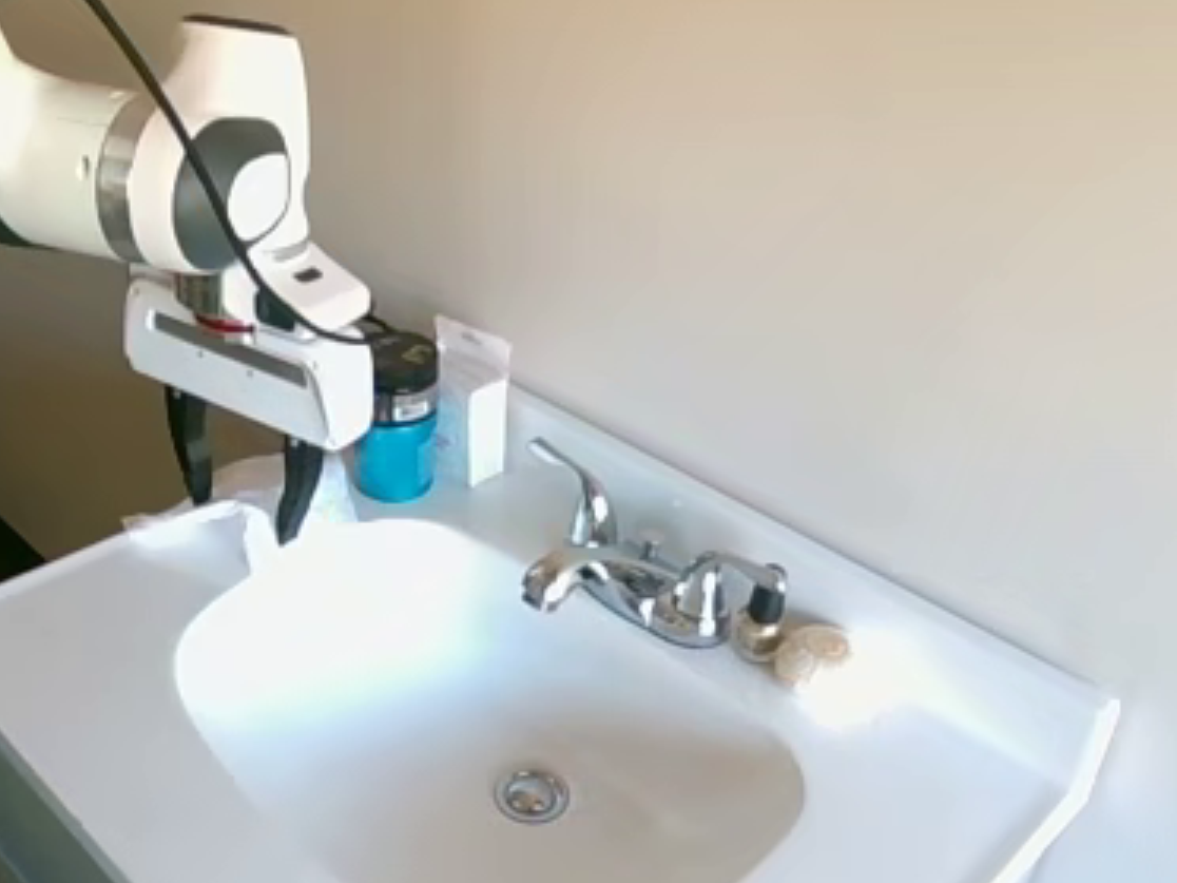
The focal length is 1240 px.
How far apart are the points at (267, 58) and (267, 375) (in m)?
0.200
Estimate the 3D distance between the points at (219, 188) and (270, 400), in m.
0.188
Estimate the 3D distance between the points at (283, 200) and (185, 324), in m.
0.159
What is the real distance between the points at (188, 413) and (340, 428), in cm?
15.0
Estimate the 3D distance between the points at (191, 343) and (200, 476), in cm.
11.3
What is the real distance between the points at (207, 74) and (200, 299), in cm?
14.7
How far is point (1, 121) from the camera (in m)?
0.669
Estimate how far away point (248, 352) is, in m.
0.823
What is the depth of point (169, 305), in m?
0.845
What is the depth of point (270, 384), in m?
0.819
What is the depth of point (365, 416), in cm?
81.9
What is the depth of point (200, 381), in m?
0.857
